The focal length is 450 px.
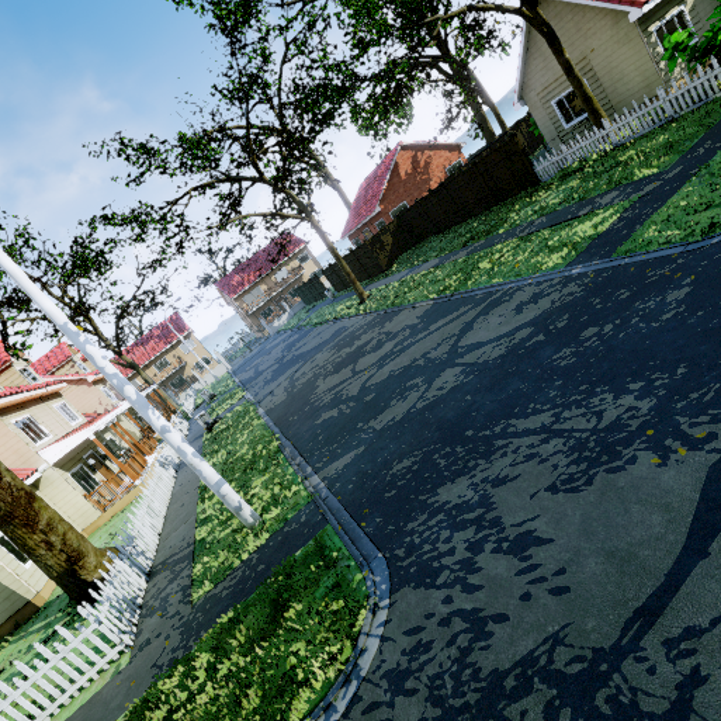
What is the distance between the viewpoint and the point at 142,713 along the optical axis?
234 inches

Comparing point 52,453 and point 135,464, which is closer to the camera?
point 52,453

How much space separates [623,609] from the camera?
322 cm

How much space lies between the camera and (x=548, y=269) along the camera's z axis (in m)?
10.5

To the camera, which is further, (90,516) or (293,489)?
(90,516)

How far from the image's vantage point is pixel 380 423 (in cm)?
922

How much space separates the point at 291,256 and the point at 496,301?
56962 millimetres

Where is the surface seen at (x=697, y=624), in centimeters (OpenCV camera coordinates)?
(220, 173, 285)

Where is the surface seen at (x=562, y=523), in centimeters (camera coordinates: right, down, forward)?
(193, 156, 420)

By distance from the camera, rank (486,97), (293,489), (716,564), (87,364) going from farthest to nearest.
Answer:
(87,364) > (486,97) > (293,489) > (716,564)

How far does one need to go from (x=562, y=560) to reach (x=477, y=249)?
14.9m

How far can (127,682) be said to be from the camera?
691 cm

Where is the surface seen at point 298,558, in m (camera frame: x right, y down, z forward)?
(-0.92, 2.98, 6.71)

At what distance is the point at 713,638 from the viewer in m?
2.73

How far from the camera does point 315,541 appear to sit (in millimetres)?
6765

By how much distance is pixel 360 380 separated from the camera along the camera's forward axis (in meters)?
12.9

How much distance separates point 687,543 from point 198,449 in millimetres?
19315

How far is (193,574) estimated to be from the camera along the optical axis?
28.1 ft

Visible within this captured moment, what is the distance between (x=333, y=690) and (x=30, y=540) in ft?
33.7

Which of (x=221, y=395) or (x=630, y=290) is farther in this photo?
(x=221, y=395)

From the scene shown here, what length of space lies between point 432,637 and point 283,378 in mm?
18514

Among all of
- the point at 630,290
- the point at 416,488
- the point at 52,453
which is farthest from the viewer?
the point at 52,453

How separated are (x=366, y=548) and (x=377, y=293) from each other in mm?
20028
